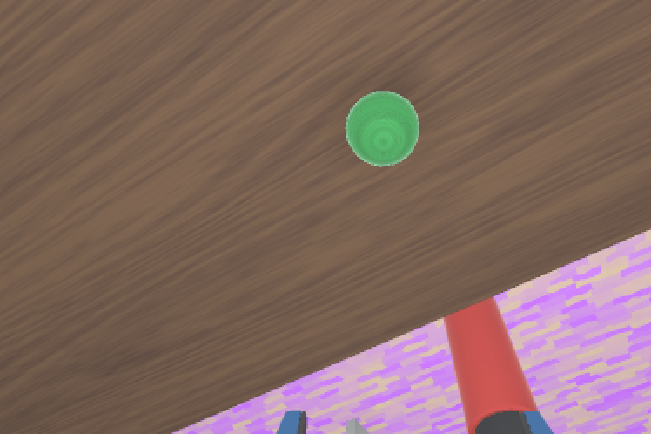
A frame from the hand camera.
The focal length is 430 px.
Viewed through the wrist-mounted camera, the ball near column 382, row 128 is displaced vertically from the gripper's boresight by 23 millimetres up.
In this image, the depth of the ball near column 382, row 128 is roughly 304 millimetres.
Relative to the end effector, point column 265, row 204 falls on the left.
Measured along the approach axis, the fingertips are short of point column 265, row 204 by 269 millimetres.
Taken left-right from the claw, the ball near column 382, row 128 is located 5 millimetres left.
